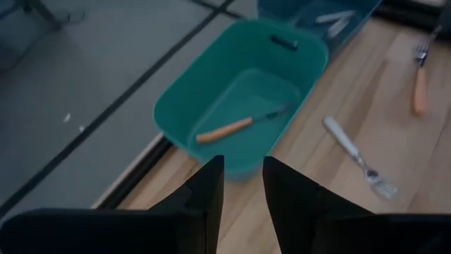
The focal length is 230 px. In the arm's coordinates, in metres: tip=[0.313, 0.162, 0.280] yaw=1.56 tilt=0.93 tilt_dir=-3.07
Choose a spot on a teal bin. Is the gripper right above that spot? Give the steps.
Teal bin: pixel (254, 73)
Spot straight below the gripper: (255, 243)
Error right in the picture ≈ 0.020 m
Error up in the picture ≈ 0.331 m
Picture right, in the arm's axes = (cos(yaw), sin(yaw)) = (cos(1.56), sin(1.56)) = (0.011, 1.000)
Picture up, in the arm's axes = (-sin(yaw), cos(yaw)) = (-1.000, 0.011)
Move = error right × picture right + error up × picture up = 0.020 × (0.011, 1.000) + 0.331 × (-1.000, 0.011) = (-0.331, 0.024) m
Goal = tip + move = (0.313, 0.162) + (-0.331, 0.024) = (-0.018, 0.186) m
Length of the move = √((-0.331)² + 0.024²) = 0.332 m
Lined up (within 0.02 m)? 0.332 ≥ 0.02, so no
